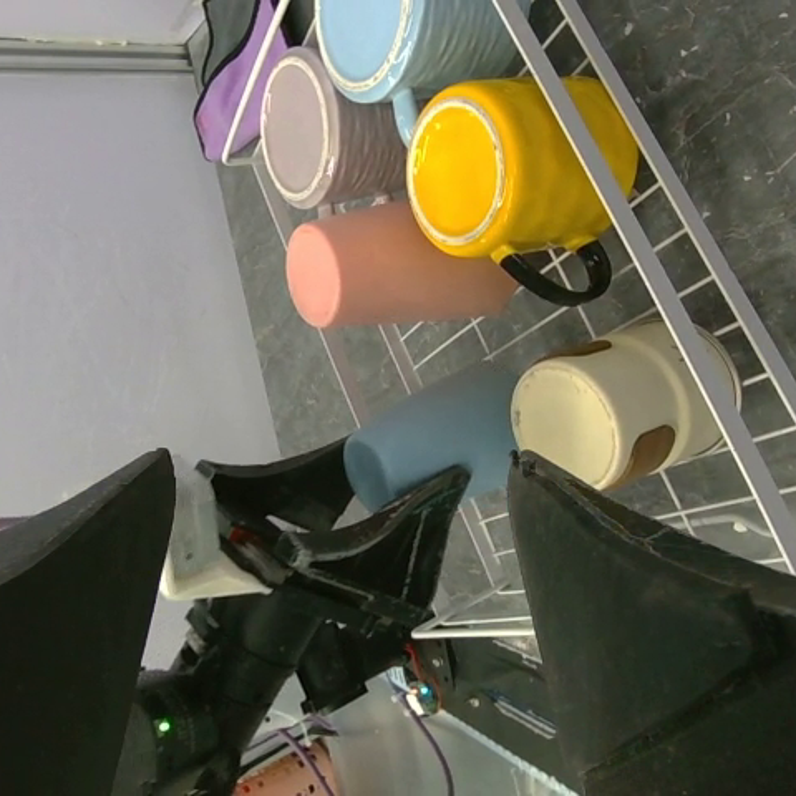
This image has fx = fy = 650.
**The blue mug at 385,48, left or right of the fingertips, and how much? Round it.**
Right by 1 in.

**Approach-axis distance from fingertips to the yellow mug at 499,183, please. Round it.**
Roughly 7 in.

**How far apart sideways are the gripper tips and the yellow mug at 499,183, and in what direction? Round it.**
Right by 3 in.

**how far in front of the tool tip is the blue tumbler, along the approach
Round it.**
Roughly 5 in.

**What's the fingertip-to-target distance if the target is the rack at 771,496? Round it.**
Roughly 8 in.

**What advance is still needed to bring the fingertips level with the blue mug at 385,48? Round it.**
Roughly 11 in.

